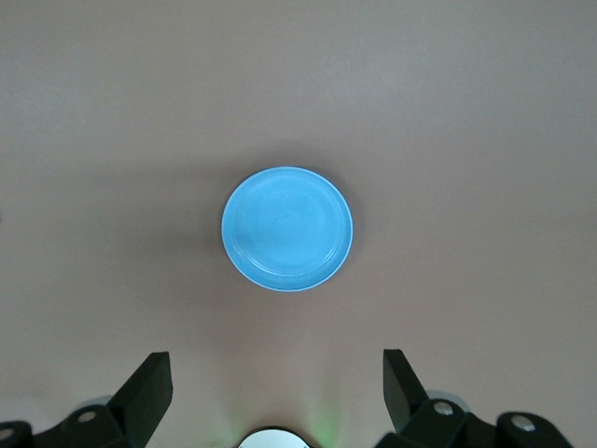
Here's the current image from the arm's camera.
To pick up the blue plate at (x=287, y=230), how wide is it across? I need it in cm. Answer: 19.9 cm
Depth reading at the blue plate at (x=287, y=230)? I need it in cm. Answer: 56.6 cm
